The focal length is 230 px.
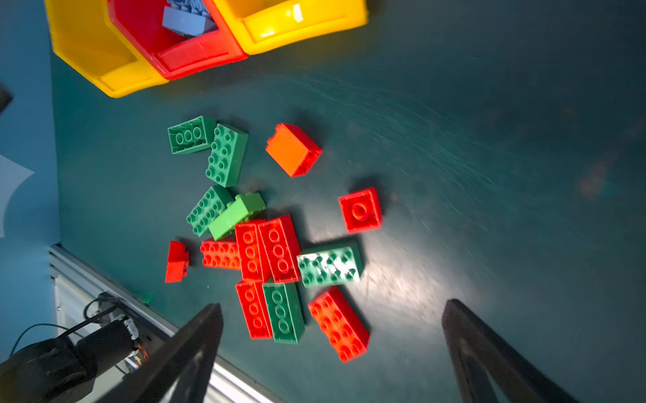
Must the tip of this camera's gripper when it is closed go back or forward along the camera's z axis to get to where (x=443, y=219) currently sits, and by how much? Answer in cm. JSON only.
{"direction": "forward", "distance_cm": 10.3}

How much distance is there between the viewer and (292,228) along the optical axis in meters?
0.25

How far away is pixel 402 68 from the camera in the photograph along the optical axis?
19.6 cm

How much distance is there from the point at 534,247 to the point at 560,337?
0.07m

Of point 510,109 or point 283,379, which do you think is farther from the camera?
point 283,379

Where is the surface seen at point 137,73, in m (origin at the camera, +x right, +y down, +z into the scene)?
(-0.225, -0.129, 0.274)

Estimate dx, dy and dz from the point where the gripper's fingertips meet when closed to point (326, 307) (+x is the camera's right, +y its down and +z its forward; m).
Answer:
(0.004, 0.065, 0.139)

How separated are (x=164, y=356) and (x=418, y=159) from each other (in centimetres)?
19.9

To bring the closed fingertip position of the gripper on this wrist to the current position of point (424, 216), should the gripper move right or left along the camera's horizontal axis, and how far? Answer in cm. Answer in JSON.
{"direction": "right", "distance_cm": 9.1}

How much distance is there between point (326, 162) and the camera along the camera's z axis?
0.23 metres

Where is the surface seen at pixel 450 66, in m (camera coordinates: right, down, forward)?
(0.103, -0.091, 0.183)

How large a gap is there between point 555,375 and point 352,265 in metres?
0.17

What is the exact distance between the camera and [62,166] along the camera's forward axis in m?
0.45

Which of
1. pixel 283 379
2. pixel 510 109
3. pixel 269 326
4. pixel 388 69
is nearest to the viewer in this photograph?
pixel 510 109

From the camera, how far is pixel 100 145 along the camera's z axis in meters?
0.39

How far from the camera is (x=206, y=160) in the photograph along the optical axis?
0.30m

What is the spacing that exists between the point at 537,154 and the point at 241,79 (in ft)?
0.94

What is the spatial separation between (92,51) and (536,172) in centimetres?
48.2

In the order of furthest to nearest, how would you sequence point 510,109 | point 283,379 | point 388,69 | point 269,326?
point 283,379, point 269,326, point 388,69, point 510,109

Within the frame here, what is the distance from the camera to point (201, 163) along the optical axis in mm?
302

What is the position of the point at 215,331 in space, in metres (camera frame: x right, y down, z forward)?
(-0.045, 0.057, 0.095)

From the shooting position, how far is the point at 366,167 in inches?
8.61

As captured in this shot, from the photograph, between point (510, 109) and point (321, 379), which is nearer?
point (510, 109)

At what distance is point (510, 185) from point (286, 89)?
21.8 cm

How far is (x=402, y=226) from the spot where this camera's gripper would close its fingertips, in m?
0.14

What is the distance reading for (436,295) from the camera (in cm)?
20.7

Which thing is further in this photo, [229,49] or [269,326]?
[269,326]
